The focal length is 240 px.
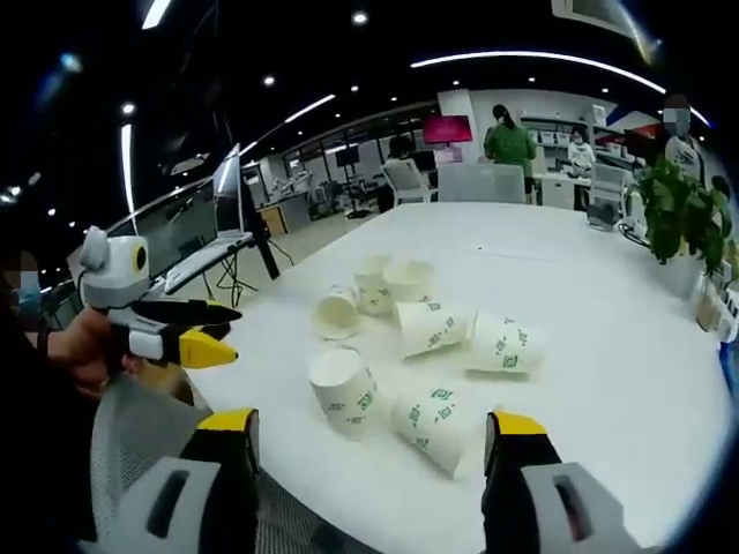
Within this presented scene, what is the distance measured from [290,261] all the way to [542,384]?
3.045 meters

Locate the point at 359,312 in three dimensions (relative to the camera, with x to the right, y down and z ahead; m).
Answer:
(-0.019, 0.027, 0.424)

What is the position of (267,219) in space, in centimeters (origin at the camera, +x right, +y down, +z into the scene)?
(-203.4, -152.4, 431.7)

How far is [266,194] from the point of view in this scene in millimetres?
4707

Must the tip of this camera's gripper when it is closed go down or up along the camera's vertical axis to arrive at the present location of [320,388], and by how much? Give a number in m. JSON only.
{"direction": "down", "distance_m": 0.025}

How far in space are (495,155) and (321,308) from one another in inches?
90.67

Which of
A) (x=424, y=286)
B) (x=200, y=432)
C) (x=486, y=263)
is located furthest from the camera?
(x=486, y=263)

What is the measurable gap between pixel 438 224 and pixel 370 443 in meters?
0.744

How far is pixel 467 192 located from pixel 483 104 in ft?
13.052

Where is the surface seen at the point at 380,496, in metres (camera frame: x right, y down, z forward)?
(0.009, 0.179, 0.163)

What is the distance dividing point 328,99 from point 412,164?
2.560 m

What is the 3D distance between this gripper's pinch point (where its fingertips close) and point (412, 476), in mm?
122

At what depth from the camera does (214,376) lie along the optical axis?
13.64 inches

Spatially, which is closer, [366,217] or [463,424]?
[463,424]

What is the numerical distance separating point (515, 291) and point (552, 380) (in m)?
0.202

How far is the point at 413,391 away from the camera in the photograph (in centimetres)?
20.5

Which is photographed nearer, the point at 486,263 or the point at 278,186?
the point at 486,263

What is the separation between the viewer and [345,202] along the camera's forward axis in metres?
4.758

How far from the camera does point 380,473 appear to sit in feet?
0.607

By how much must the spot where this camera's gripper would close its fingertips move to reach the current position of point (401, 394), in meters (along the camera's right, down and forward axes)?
(0.017, 0.034, 0.082)

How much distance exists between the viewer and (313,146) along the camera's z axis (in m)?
4.696

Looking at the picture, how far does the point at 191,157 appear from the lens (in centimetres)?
311.1

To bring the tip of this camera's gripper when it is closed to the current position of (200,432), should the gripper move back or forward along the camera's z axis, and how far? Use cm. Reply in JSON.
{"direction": "back", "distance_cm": 5.8}

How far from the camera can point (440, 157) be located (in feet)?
8.146

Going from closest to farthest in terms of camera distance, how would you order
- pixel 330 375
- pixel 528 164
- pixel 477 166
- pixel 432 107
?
pixel 330 375 → pixel 477 166 → pixel 528 164 → pixel 432 107

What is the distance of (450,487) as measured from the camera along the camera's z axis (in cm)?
15.7

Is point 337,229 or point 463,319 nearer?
point 463,319
